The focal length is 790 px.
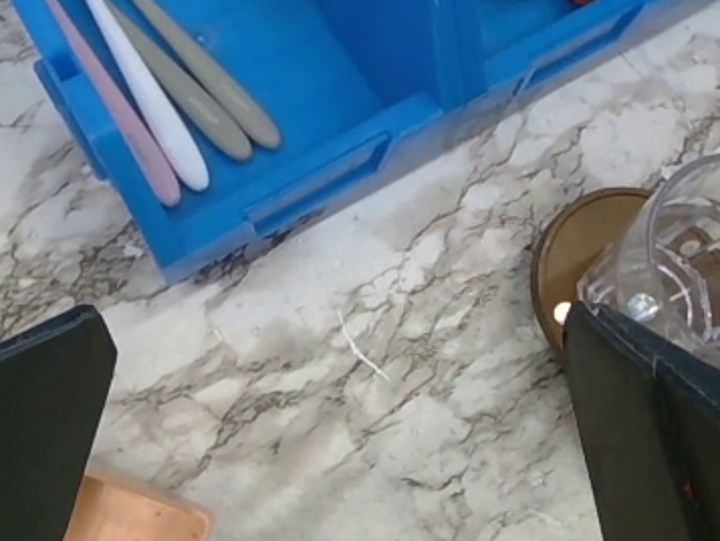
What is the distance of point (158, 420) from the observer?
35.6 cm

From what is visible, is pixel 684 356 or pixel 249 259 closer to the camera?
pixel 684 356

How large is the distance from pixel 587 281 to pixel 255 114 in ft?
0.58

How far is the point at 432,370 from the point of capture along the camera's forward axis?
0.38m

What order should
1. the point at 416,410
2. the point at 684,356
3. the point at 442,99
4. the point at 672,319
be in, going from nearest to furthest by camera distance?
1. the point at 684,356
2. the point at 672,319
3. the point at 442,99
4. the point at 416,410

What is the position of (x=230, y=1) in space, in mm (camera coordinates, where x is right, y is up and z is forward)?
(-68, 141, 408)

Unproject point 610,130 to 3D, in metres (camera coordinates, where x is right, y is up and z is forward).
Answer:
(0.136, 0.076, 0.422)

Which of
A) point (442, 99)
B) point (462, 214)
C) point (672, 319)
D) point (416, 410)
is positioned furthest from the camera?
point (462, 214)

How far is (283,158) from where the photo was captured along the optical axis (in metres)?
0.39

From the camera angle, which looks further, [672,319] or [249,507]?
[249,507]

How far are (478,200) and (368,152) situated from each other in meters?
0.08

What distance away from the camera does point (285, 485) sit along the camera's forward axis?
356mm

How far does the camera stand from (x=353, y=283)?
383mm

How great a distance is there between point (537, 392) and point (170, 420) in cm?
17.1

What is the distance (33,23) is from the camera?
10.93 inches

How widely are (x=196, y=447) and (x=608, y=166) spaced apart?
0.824 feet

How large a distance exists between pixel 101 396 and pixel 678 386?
10.0 cm

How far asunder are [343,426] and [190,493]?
73 millimetres

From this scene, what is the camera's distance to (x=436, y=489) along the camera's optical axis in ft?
1.19

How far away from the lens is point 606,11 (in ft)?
1.23

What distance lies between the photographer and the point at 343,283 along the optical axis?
0.38 m

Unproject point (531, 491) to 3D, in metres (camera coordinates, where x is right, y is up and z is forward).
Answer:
(0.079, -0.101, 0.368)

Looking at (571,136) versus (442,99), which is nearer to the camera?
(442,99)
